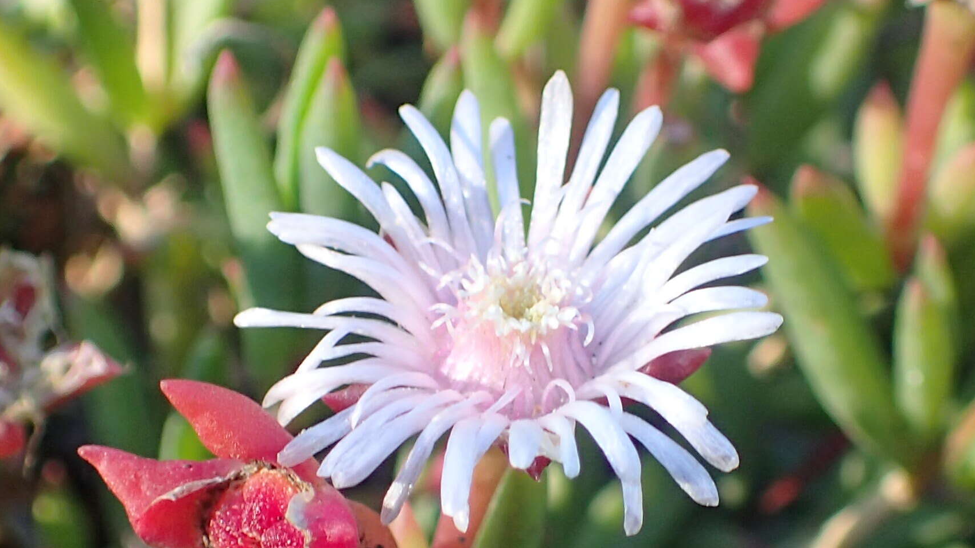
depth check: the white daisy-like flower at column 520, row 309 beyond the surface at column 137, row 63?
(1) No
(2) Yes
(1)
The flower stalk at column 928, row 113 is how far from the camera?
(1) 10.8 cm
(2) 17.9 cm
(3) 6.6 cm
(1)
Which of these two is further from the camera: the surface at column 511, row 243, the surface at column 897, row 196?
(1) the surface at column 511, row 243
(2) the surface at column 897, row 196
(2)
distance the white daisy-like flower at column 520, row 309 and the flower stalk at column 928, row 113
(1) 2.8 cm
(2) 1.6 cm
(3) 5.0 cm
(1)
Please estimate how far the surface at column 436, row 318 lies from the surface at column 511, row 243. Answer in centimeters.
0.4 cm.
